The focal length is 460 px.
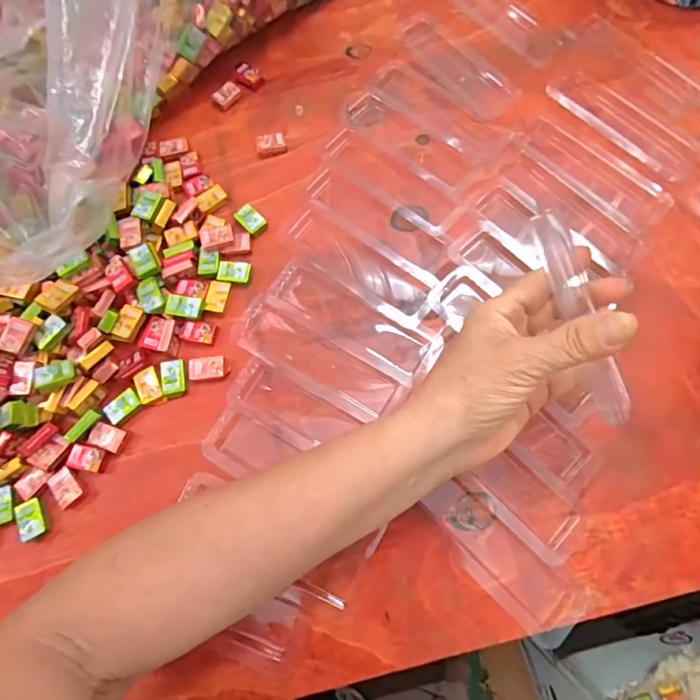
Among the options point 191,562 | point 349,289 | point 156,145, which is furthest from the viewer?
point 156,145

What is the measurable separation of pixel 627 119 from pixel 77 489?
52.4cm

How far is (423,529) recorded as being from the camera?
307 mm

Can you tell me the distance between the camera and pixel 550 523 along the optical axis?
0.992 ft

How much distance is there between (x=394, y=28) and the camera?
1.414ft

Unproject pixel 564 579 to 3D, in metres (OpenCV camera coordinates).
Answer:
(0.138, 0.148, 0.293)

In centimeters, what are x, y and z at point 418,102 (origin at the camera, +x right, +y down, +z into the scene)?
(6.3, -22.5, 40.6)

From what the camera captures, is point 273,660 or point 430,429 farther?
point 273,660

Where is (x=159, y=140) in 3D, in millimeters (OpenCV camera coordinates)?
(-170, -187, 410)

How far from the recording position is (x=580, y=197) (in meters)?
0.367

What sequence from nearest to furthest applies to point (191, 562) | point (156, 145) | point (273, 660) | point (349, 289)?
point (191, 562) → point (273, 660) → point (349, 289) → point (156, 145)

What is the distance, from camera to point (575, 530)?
294 mm

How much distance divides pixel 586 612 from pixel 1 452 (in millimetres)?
400

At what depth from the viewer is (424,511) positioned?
12.15 inches

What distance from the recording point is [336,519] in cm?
23.4

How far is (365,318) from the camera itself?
35.5 centimetres

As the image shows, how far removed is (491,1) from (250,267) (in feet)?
1.150

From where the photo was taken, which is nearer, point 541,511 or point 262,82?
point 541,511

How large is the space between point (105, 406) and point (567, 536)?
33.3 centimetres

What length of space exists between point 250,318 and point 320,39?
0.290m

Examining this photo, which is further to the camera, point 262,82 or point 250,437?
point 262,82

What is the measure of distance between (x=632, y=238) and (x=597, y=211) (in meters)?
0.035

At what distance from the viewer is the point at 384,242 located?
36.8cm
